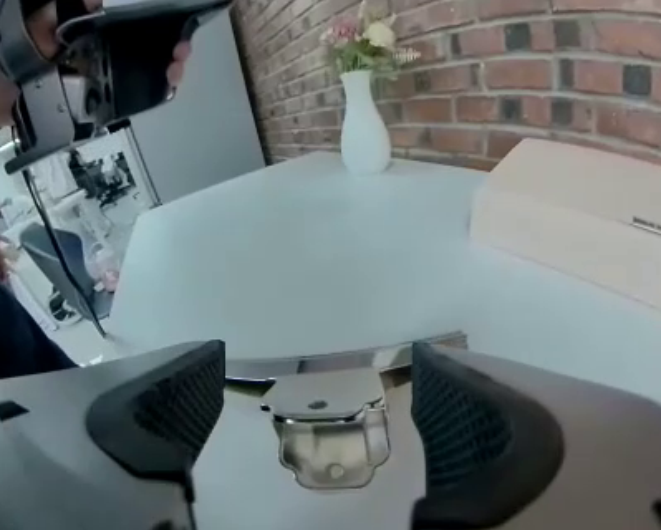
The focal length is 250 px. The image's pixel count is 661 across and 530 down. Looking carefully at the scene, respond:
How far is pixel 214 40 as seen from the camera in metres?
0.697

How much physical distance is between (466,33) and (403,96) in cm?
19.3

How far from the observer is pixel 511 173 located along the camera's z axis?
0.232 meters

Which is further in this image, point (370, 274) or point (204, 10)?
point (370, 274)

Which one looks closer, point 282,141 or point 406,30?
point 406,30

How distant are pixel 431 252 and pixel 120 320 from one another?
34.6 cm

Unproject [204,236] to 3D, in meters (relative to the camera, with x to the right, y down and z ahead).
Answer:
(-0.207, -0.043, 0.377)

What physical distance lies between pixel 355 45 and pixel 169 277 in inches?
18.44

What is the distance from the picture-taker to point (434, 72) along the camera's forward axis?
0.382 metres

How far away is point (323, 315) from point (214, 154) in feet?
3.315

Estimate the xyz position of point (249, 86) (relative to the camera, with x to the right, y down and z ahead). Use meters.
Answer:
(-0.399, -0.878, 0.996)

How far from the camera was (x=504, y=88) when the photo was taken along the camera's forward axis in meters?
0.311

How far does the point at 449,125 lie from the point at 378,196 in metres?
0.234

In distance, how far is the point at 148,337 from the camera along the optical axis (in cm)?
20.5

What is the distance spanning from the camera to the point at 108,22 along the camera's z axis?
0.068 m

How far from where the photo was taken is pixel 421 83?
41.8 centimetres

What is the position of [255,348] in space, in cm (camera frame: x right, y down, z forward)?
(-5.7, 6.7, 19.0)

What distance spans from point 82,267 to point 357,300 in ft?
4.209

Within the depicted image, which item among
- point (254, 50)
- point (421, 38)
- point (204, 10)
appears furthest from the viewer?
point (254, 50)

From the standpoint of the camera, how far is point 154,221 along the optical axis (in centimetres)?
49.5

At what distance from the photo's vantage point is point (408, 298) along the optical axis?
0.209 meters

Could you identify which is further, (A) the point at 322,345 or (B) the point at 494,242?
(B) the point at 494,242

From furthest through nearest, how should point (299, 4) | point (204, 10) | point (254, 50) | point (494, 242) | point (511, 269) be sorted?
point (254, 50), point (299, 4), point (494, 242), point (511, 269), point (204, 10)
